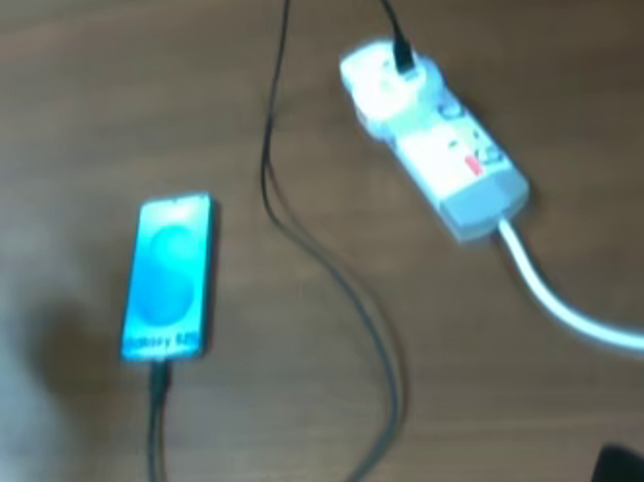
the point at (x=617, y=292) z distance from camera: 17.6 inches
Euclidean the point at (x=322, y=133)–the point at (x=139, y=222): 7.1 inches
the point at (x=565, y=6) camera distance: 23.3 inches
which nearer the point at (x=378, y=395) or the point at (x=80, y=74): the point at (x=378, y=395)
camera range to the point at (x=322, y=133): 22.4 inches
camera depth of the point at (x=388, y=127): 20.1 inches
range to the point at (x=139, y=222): 21.5 inches
